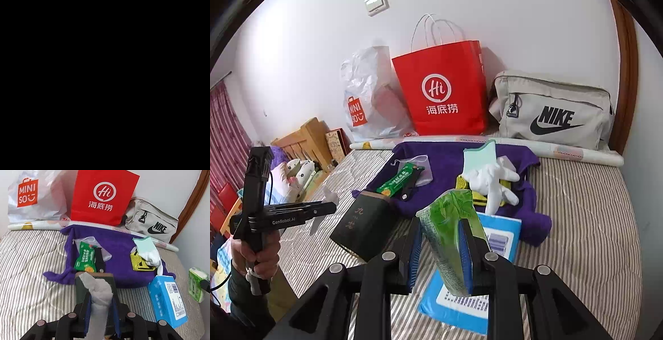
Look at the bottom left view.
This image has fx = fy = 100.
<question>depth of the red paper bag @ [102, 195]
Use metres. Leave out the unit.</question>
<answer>0.359</answer>
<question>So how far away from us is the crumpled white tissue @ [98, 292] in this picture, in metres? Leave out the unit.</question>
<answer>0.108</answer>
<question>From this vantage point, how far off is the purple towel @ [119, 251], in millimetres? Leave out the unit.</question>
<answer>365</answer>
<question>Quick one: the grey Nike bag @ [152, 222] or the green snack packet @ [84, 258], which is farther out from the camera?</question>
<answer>grey Nike bag</answer>
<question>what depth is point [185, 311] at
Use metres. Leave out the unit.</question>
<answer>0.275</answer>
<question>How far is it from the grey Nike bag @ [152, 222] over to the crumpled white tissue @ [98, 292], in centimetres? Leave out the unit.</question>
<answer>46.3</answer>
